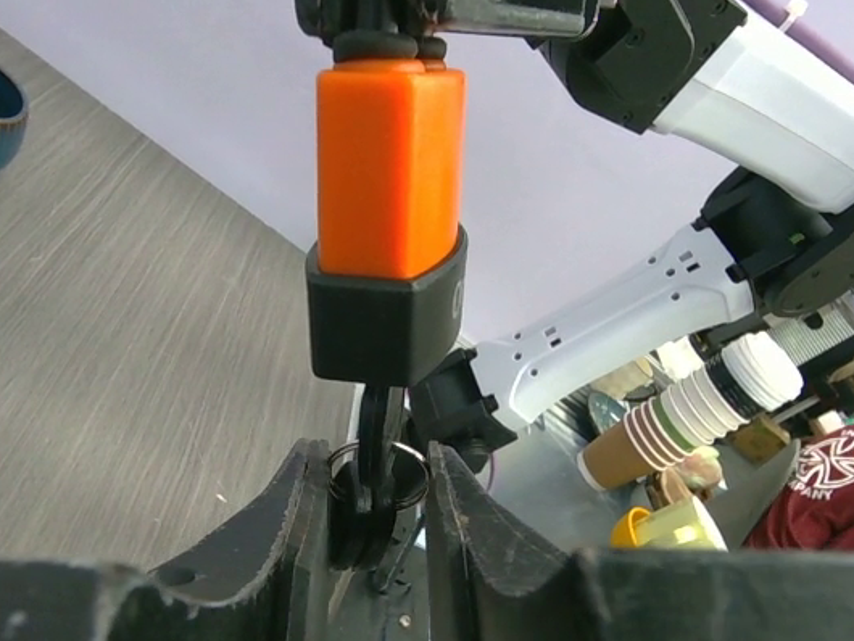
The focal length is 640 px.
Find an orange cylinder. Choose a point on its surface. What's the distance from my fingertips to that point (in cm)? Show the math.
Where the fingertips would meet: at (378, 454), depth ~ 14.9 cm
Orange cylinder: at (389, 115), depth ~ 7.9 cm
Forward = object depth - fingertip depth = 7.9 - 14.9 = -7.0 cm
Right of the fingertips ~ 0.3 cm
Down from the fingertips ~ -5.1 cm
Total distance = sqrt(forward**2 + right**2 + down**2) = sqrt((-7.0)**2 + 0.3**2 + (-5.1)**2) = 8.7 cm
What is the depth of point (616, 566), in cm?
3.7
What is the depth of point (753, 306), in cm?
41.3
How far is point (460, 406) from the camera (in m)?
0.489
